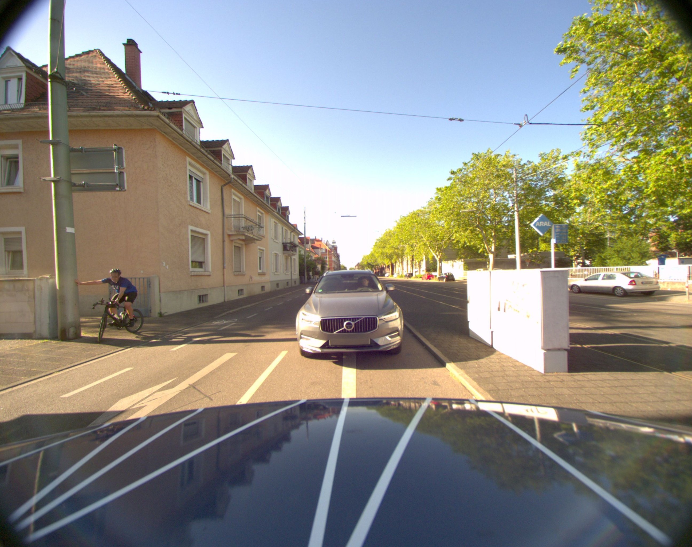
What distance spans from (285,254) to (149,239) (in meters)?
18.0

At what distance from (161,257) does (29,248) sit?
488 centimetres

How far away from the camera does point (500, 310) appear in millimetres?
4023

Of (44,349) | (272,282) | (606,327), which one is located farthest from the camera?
(272,282)

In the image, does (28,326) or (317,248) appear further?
(317,248)

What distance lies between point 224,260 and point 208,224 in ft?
7.17

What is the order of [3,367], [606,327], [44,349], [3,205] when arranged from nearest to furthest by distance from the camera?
1. [3,367]
2. [44,349]
3. [606,327]
4. [3,205]

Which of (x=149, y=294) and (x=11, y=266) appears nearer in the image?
(x=149, y=294)

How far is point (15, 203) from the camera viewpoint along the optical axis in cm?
921

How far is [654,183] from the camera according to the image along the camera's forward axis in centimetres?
1156

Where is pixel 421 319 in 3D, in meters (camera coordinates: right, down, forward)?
(2.46, 1.42, 8.02)

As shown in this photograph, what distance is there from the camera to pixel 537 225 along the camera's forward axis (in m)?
23.6

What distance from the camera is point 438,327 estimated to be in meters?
6.83

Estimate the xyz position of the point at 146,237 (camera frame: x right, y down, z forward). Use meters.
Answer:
(-7.62, -1.45, 9.20)

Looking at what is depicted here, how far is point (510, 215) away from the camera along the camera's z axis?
31.1 m

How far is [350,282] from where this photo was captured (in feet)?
18.7

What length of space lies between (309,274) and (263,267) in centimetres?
2420

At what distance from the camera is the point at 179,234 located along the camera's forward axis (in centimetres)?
1043

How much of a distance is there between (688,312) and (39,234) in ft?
78.3

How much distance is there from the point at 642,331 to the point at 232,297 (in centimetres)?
1676

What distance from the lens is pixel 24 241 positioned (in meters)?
9.23

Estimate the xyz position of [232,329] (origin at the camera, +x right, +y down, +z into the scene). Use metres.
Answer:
(-3.72, 1.74, 7.89)

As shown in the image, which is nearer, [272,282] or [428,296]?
[428,296]
